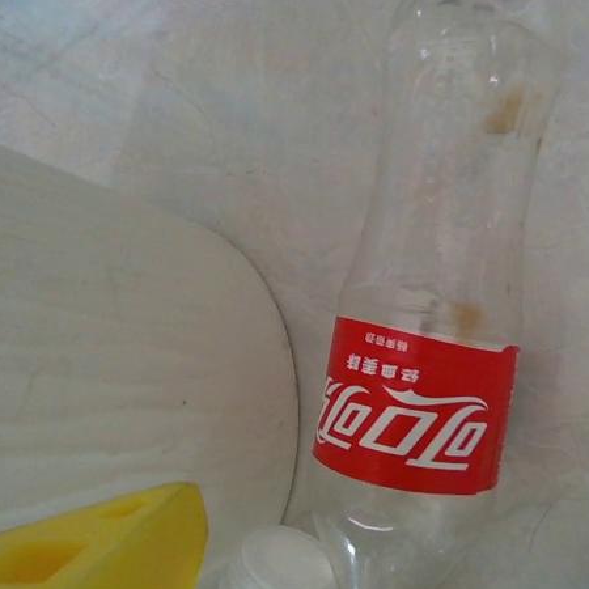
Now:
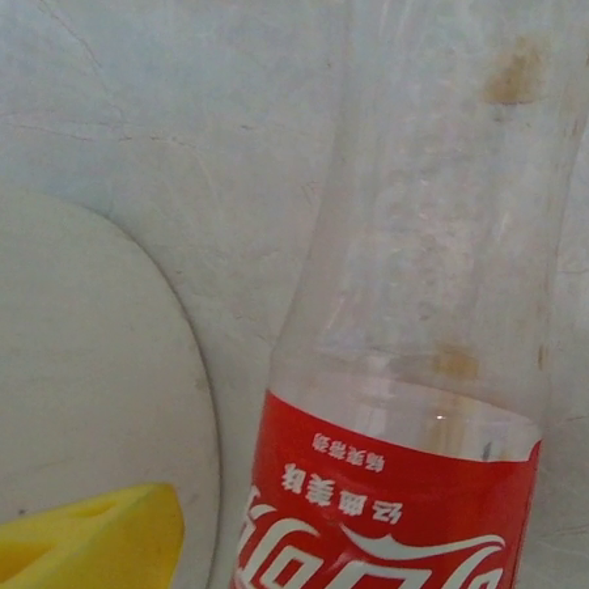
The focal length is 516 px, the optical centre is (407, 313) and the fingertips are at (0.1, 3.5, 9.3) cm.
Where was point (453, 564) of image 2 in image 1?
[451, 411]
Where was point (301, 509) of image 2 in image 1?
[359, 379]
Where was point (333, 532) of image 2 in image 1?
[377, 389]
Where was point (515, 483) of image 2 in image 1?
[493, 367]
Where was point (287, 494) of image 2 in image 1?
[350, 371]
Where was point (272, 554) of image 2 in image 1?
[341, 410]
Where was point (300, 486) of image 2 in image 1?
[357, 365]
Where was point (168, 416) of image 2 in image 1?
[263, 364]
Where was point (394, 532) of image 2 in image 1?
[414, 387]
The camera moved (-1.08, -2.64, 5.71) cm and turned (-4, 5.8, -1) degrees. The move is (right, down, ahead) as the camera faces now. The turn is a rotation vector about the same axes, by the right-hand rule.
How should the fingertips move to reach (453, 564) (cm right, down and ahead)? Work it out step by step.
Same point in image 1: (451, 411)
Lens distortion: small
Without the rotation = (451, 411) rotated by (4, -5.8, 1) degrees = (397, 374)
Parallax in y = 374 - 564 = -190 px
Pixels from centre = 374 - 313 = 61 px
Depth = (focal length * move down - pixels from centre * move ahead) / parallax = (516 * (-2.64) - 61 * 5.71) / (-190) = (-1362.24 - 348.31) / (-190) = -1710.55 / (-190) = 9.0 cm
Right of the camera = (x - centre x) * depth / focal length = (453 - 407) * 9.0 / 516 = 0.8 cm
Down from the camera = (y - centre y) * depth / focal length = (564 - 313) * 9.0 / 516 = 4.4 cm
Offset = (right, down, depth) - fingertips = (0.8, 4.4, 9.0) - (0.1, 3.5, 9.3) = (0.7, 0.9, -0.3) cm
If I closed now, would that point be between the fingertips? yes
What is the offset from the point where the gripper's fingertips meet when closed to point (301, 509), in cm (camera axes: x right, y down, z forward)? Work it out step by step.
Same point in image 1: (359, 379)
Lens distortion: small
Without the rotation = (359, 379) rotated by (4, -5.8, 1) degrees = (305, 342)
Parallax in y = 342 - 509 = -167 px
Pixels from centre = 342 - 313 = 29 px
Depth = (focal length * move down - pixels from centre * move ahead) / parallax = (516 * (-2.64) - 29 * 5.71) / (-167) = (-1362.24 - 165.59) / (-167) = -1527.83 / (-167) = 9.1 cm
Right of the camera = (x - centre x) * depth / focal length = (301 - 407) * 9.1 / 516 = -1.9 cm
Down from the camera = (y - centre y) * depth / focal length = (509 - 313) * 9.1 / 516 = 3.5 cm
Offset = (right, down, depth) - fingertips = (-1.9, 3.5, 9.1) - (0.1, 3.5, 9.3) = (-2.0, 0.0, -0.2) cm
If I closed now, would that point be between the fingertips? maybe
